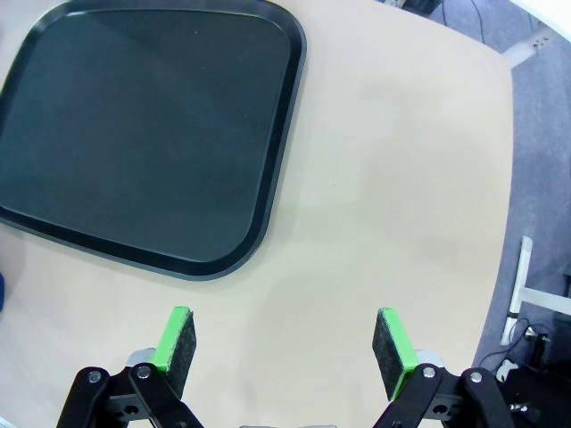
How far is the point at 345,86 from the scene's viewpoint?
0.282 metres

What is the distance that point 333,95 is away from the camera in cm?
28.2

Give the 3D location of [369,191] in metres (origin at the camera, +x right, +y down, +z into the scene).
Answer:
(0.075, -0.027, 0.282)

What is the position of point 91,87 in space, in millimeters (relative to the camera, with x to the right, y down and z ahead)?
(-198, -136, 266)

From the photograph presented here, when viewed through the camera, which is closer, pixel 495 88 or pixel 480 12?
pixel 495 88

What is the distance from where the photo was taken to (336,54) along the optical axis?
28.2 centimetres

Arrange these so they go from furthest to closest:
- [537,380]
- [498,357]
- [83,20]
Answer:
[498,357], [537,380], [83,20]

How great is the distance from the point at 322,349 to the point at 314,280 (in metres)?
0.067

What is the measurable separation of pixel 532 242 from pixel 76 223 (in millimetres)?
1682

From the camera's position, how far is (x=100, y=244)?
260mm

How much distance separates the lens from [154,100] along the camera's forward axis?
0.269 m

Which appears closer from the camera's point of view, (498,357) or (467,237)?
(467,237)

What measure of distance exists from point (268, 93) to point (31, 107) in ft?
0.883

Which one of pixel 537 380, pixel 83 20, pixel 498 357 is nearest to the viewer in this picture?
pixel 83 20

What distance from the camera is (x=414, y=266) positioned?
28.5 cm

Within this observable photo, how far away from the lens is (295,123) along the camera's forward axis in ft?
0.914

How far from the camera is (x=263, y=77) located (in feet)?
0.901

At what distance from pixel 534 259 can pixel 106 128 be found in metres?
1.708

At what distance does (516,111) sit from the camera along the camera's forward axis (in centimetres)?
121.6

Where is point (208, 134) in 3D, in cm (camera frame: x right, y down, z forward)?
(-6.8, -7.6, 27.1)

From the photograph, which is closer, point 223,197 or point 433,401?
point 433,401

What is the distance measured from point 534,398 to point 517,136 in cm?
120.4

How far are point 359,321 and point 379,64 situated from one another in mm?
249
